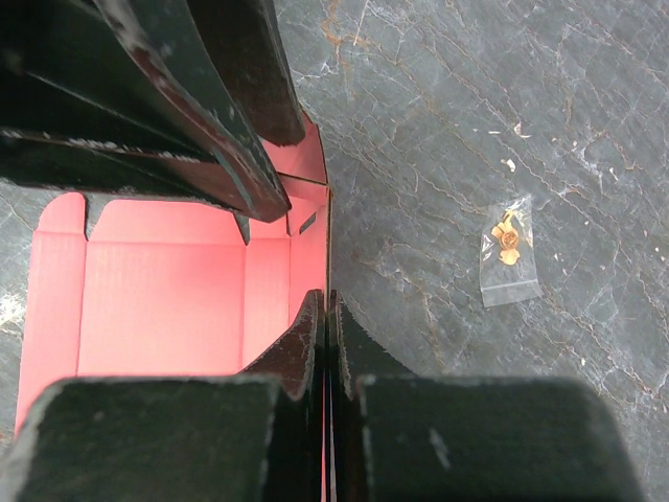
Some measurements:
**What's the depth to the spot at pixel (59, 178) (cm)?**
about 10.5 cm

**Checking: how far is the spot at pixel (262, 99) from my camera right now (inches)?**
about 5.5 in

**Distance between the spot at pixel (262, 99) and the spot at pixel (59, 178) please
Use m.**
about 0.067 m

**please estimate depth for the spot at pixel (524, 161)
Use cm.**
about 25.8 cm

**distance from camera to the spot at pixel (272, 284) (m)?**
about 0.218 m

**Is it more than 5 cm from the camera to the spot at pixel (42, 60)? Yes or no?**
yes

